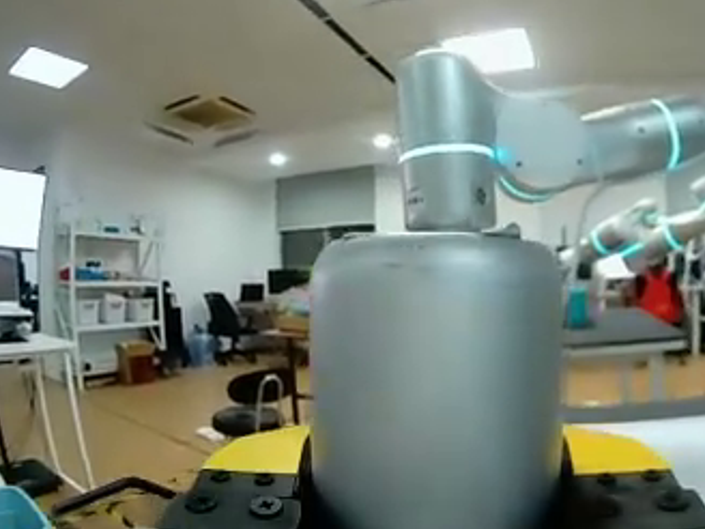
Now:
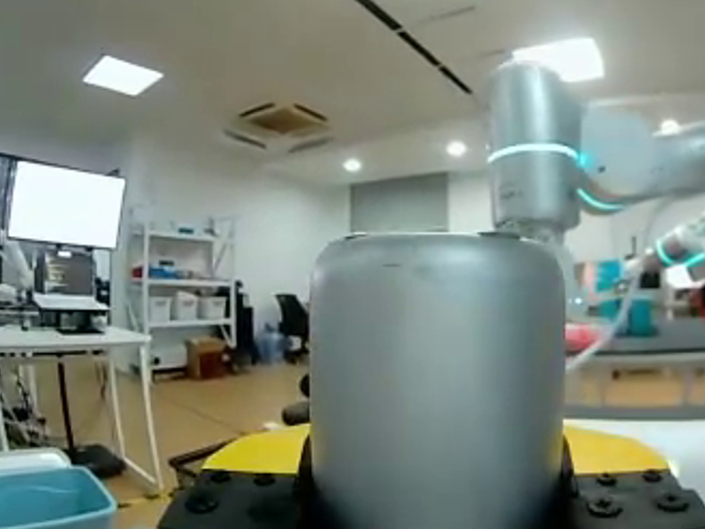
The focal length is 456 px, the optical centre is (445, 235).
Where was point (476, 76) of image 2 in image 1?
[404, 66]
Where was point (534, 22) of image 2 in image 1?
[463, 11]
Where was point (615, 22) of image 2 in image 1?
[546, 11]
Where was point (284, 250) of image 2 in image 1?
[211, 248]
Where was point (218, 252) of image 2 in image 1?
[144, 251]
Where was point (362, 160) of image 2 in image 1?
[287, 153]
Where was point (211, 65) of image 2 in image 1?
[137, 56]
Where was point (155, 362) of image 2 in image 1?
[86, 368]
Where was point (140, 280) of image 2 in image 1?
[68, 283]
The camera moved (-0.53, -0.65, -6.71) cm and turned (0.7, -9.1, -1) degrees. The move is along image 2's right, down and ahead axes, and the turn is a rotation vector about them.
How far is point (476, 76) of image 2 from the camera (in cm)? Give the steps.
In image 1: (404, 66)
Lens distortion: too large to triangulate
Estimated depth ≈ 347.9 cm
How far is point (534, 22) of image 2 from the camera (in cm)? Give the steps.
In image 1: (463, 11)
Lens distortion: too large to triangulate
Estimated depth ≈ 270.6 cm
